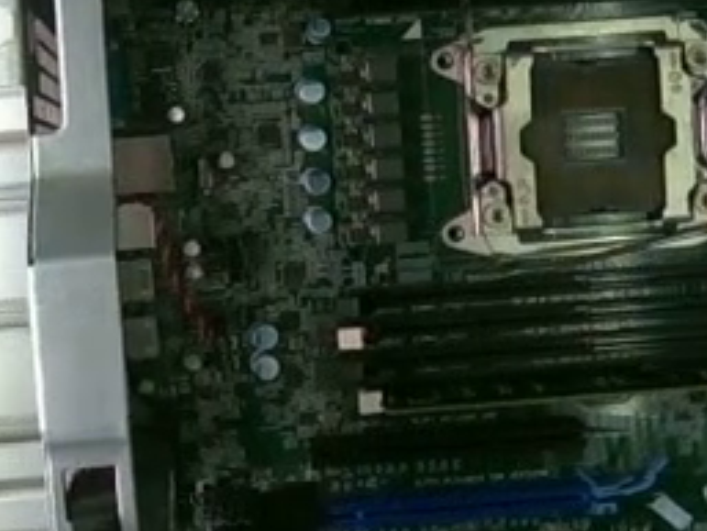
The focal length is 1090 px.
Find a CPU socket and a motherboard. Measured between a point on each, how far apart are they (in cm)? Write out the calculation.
CPU socket: at (592, 114), depth ≈ 35.0 cm
Motherboard: at (568, 196), depth ≈ 35.0 cm
Offset in the image plane ≈ 2.8 cm
Depth offset = 35.0 − 35.0 = 0.0 cm
Total distance = √(offset in the image plane² + depth offset²) = √(2.8² + 0.0²) = 2.8 cm
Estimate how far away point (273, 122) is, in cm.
35.1
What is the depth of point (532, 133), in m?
0.35
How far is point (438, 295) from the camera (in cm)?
35.1
